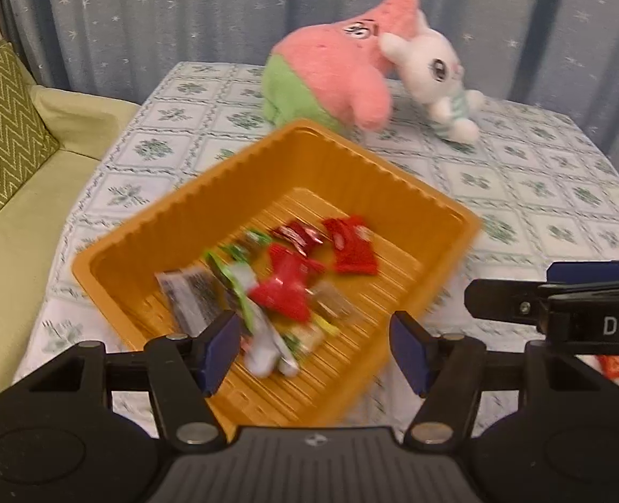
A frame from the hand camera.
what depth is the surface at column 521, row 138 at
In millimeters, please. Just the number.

574

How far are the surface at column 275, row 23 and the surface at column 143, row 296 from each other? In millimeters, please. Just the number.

692

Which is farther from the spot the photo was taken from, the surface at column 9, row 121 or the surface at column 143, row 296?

surface at column 9, row 121

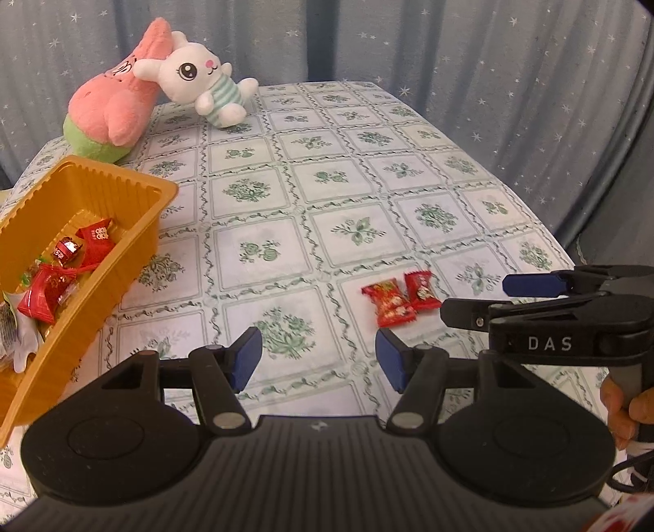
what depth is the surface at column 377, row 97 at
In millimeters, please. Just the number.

552

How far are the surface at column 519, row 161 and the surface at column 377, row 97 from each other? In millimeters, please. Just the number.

716

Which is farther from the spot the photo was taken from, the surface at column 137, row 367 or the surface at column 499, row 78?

surface at column 499, row 78

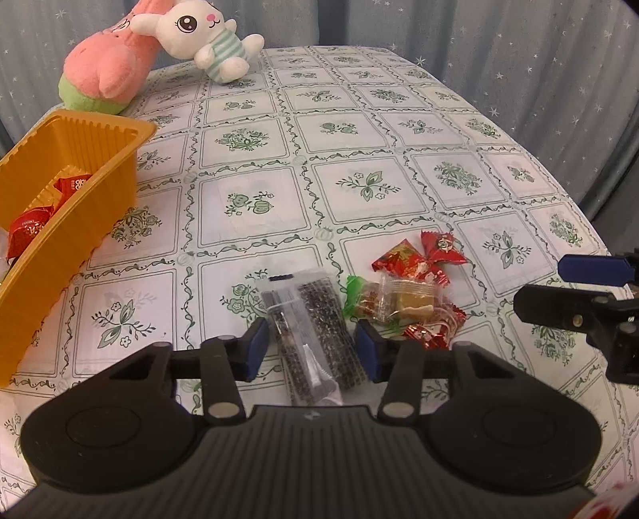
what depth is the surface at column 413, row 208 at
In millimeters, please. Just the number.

233

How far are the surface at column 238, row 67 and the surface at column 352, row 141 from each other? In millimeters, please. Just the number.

206

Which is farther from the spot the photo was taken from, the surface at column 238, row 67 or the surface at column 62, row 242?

surface at column 238, row 67

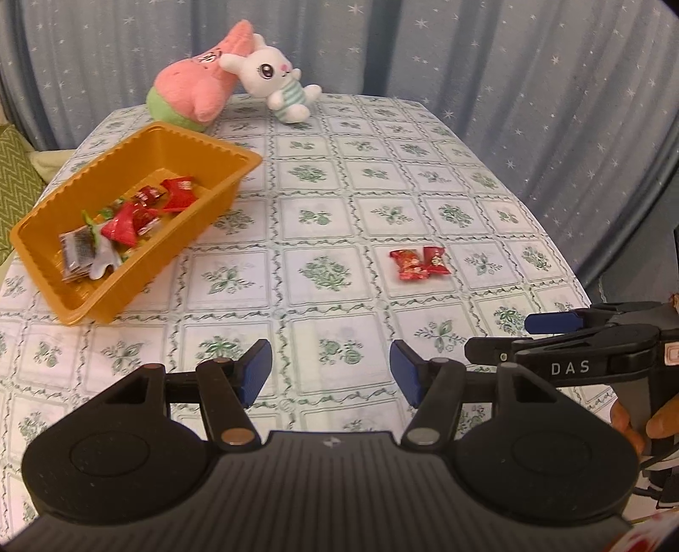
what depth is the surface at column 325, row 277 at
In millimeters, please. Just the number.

325

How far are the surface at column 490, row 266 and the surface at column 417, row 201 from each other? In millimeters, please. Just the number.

138

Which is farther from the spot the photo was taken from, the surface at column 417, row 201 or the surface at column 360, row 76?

surface at column 360, row 76

